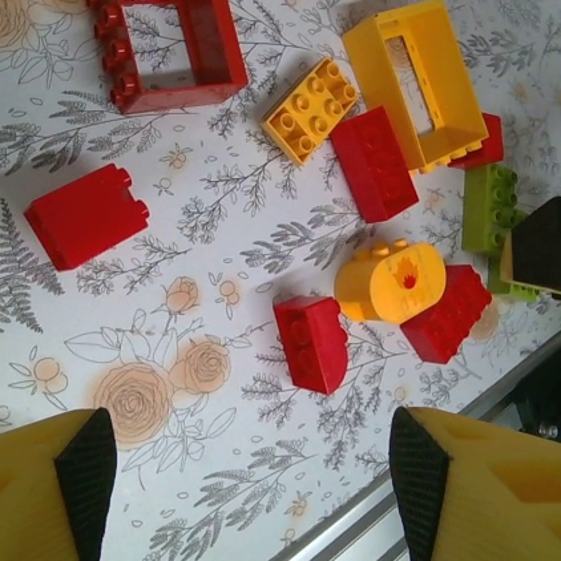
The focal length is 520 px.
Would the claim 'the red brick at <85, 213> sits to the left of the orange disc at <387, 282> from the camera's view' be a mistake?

no

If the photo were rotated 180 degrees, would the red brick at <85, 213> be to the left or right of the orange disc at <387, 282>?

right

